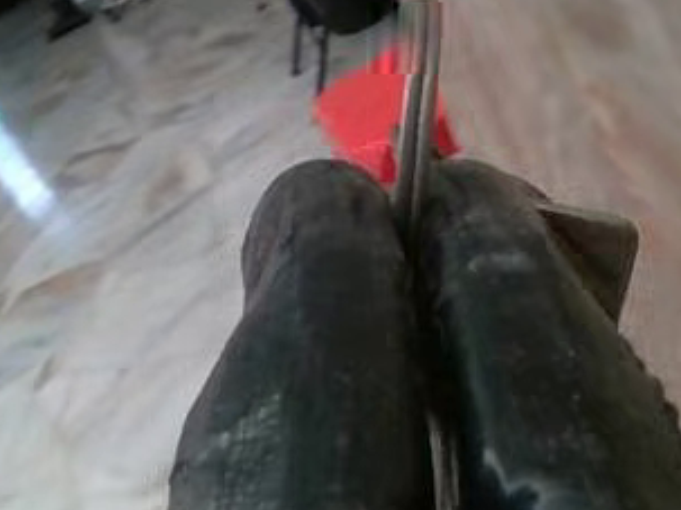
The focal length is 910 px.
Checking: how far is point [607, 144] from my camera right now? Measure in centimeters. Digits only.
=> 35.1
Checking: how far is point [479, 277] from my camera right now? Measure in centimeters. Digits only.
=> 7.0
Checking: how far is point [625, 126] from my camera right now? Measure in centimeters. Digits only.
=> 32.3
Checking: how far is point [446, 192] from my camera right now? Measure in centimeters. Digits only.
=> 8.6
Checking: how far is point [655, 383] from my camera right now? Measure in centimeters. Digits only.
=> 6.8
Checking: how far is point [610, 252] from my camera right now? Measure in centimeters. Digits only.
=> 10.2
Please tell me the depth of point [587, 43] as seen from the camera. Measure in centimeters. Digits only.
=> 31.8
